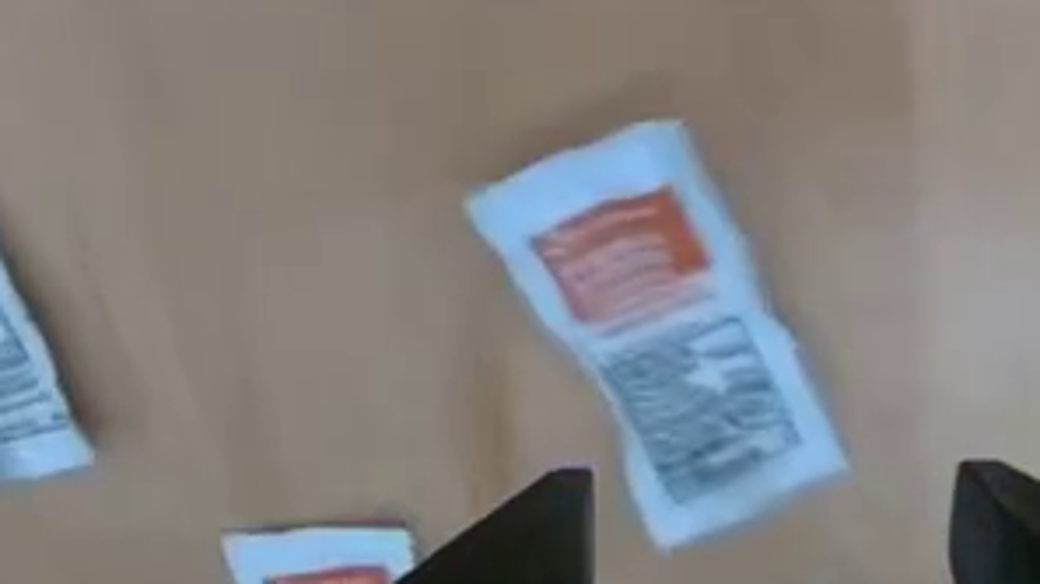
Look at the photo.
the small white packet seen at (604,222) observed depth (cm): 15.6
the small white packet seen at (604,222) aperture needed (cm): 2.7
